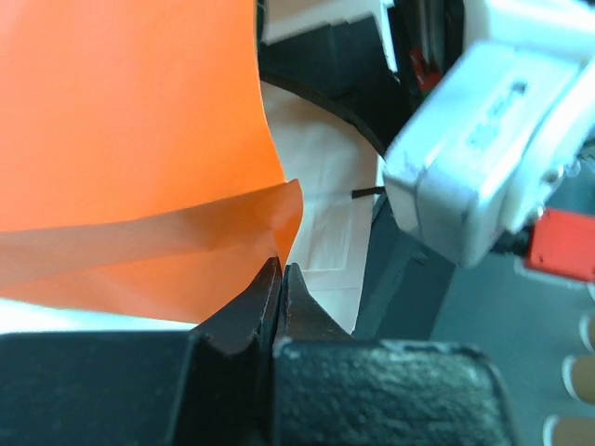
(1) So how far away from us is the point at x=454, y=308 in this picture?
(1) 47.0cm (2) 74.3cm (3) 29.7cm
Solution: (1)
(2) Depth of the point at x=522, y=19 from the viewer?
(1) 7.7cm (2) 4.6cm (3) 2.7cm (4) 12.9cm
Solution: (1)
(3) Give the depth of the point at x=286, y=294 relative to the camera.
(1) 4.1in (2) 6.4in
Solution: (1)
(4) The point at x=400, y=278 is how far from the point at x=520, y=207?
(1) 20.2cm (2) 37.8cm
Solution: (2)
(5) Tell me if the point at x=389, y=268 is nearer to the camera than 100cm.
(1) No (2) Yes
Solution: (2)
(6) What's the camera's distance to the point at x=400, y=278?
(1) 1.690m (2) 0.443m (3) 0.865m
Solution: (2)
